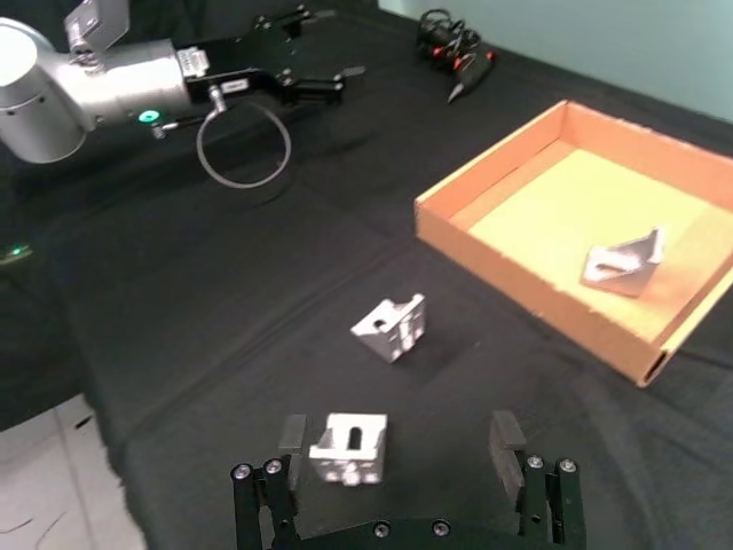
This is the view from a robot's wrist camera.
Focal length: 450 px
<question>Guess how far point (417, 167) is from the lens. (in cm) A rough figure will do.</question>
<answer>45 centimeters from the camera.</answer>
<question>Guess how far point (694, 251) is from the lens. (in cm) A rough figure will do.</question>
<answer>34 centimeters from the camera.</answer>
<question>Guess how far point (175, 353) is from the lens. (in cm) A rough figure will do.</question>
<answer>33 centimeters from the camera.</answer>
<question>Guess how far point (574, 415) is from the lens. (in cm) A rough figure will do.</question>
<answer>27 centimeters from the camera.</answer>
